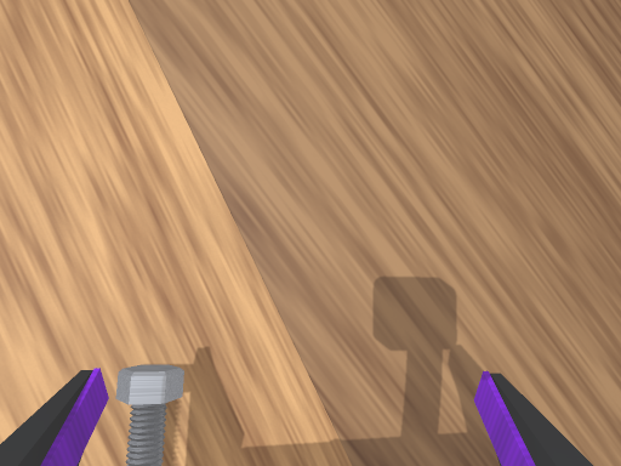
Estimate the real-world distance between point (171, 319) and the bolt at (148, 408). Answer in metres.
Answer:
0.032 m
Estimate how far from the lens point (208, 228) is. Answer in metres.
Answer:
0.169 m
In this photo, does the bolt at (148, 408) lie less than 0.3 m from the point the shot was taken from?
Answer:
yes
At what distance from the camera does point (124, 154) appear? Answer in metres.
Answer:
0.165 m
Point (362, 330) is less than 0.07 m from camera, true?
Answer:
no
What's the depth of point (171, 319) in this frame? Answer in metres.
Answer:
0.161 m
